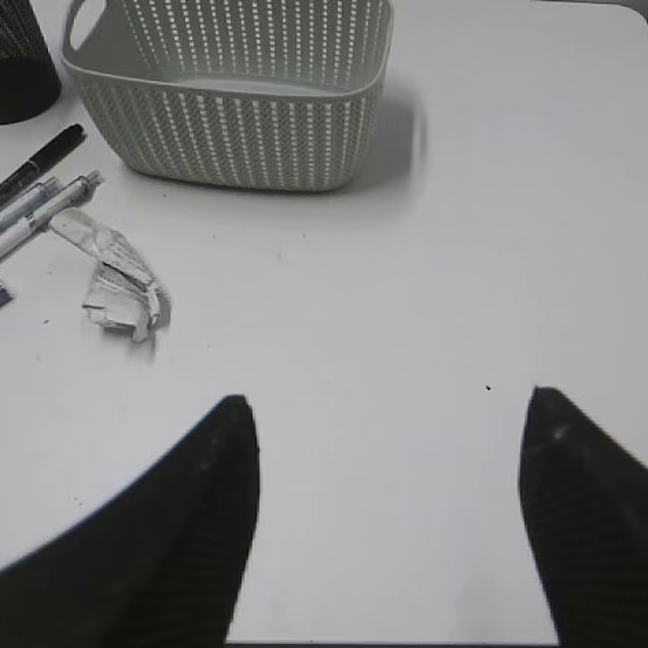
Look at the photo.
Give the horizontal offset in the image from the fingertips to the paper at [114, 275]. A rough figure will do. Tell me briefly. Estimate: 17 centimeters to the left.
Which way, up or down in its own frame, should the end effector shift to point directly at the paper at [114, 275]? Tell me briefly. Shift down.
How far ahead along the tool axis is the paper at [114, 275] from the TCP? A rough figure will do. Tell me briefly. About 29 centimeters along the axis.
